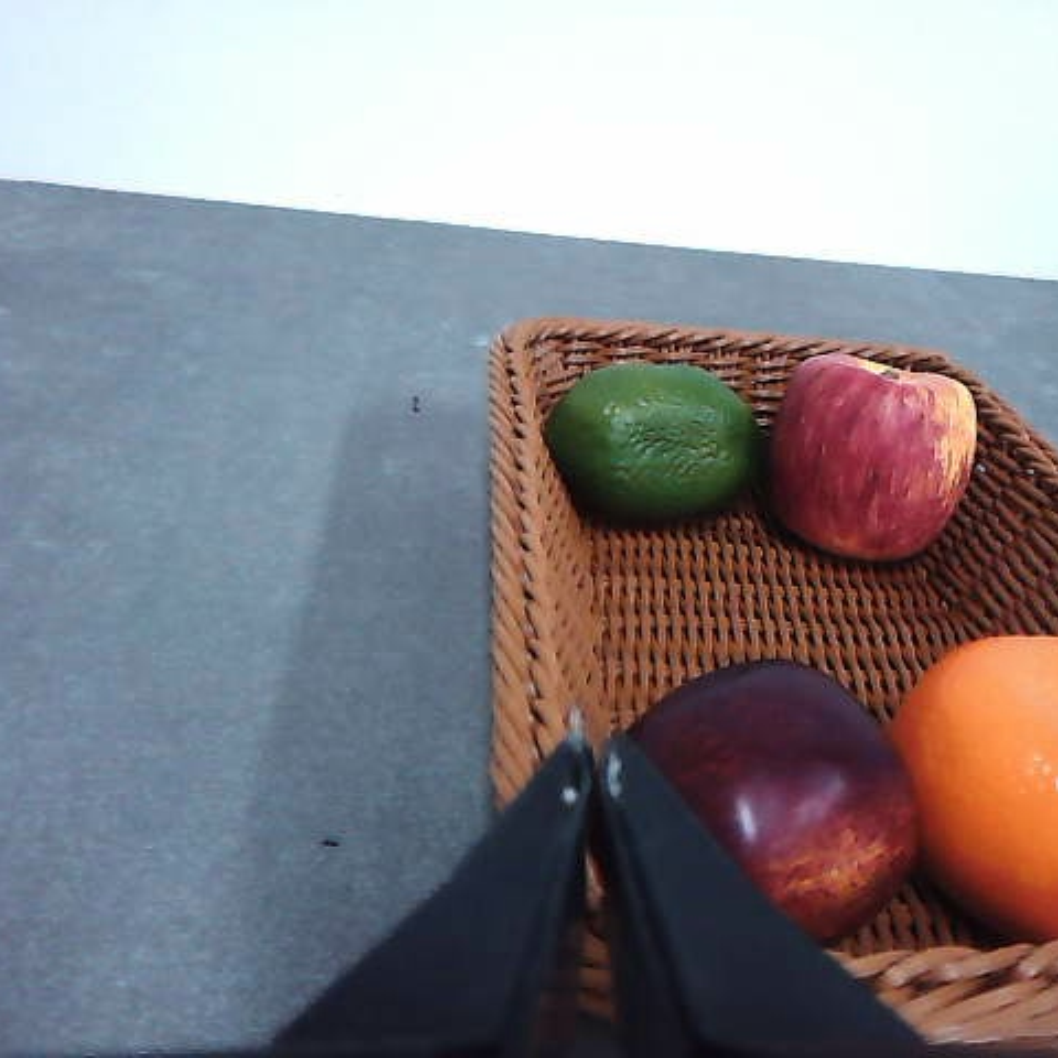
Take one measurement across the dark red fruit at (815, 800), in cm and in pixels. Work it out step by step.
Real size ≈ 5.7 cm
Endpoints: (706, 677), (894, 890)
Apparent size = √((894 − 706)² + (890 − 677)²) = 284 px
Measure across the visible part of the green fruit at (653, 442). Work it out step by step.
Real size ≈ 5.8 cm
Endpoints: (653, 364), (653, 523)
Apparent size = 523 − 364 = 159 px
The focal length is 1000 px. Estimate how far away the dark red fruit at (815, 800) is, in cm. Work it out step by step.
Depth = focal length × real size / apparent size = 1000 × 5.7 / 284 = 20.1 cm
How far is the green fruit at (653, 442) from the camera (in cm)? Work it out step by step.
Depth = focal length × real size / apparent size = 1000 × 5.8 / 159 = 36.5 cm
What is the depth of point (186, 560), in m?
0.35
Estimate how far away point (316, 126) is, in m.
0.66
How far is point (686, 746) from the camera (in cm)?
20.4
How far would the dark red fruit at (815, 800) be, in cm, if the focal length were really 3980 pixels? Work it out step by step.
Depth = focal length × real size / apparent size = 3980 × 5.7 / 284 = 79.9 cm
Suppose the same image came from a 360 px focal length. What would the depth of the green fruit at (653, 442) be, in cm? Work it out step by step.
Depth = focal length × real size / apparent size = 360 × 5.8 / 159 = 13.1 cm
